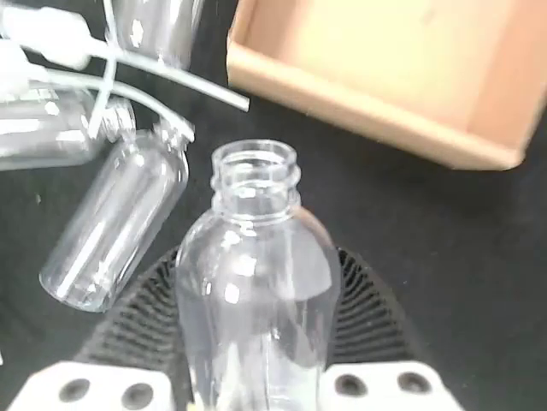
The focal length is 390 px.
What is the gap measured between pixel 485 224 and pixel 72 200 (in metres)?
0.26

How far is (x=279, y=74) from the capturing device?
17.6 cm

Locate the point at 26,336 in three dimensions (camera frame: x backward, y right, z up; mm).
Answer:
(-236, -147, -82)

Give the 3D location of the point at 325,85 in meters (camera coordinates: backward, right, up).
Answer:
(-0.179, 0.026, 0.053)

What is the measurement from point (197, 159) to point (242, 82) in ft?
0.17

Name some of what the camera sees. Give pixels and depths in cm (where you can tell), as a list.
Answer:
- clear bottle (255, 282)
- cardboard box (385, 77): 23.6 cm

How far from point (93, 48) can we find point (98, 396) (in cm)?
19.8

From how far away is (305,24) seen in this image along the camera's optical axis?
9.03 inches

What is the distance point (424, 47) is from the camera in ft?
0.78

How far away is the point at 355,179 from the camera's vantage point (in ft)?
0.79

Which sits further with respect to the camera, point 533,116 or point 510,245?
point 510,245

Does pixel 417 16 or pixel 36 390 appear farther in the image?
pixel 417 16

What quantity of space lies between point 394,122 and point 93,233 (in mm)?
165

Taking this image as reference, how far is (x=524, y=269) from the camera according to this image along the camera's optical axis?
0.841ft

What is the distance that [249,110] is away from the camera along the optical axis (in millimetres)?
230

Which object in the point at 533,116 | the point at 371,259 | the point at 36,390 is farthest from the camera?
the point at 371,259

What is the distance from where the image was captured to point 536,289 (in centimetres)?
25.8

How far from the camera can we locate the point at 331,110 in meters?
0.20
